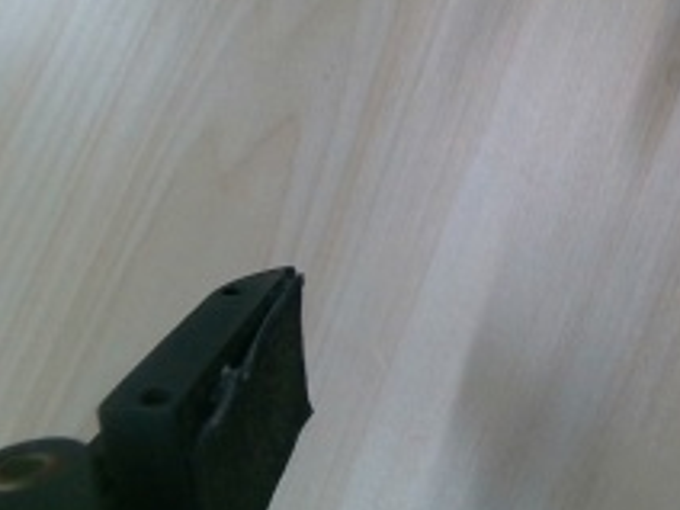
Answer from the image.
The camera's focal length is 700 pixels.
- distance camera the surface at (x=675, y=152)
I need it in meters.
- Around 0.145 meters.
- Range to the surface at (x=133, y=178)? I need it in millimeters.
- 196 millimeters, roughly.
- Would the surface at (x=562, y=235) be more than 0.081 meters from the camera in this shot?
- Yes.
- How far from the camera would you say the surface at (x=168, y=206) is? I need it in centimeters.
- It's about 19.0 centimeters away.
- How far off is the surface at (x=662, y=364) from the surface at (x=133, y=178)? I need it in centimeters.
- I'd say 14.2 centimeters.
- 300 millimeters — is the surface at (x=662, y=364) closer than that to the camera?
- Yes.
